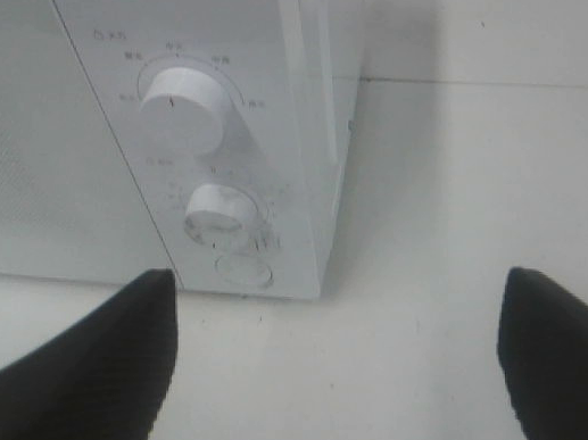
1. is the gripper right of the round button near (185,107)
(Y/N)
Y
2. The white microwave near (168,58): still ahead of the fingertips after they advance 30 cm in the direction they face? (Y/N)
N
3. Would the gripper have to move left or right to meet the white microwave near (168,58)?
left
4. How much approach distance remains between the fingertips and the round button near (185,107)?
13.3 cm
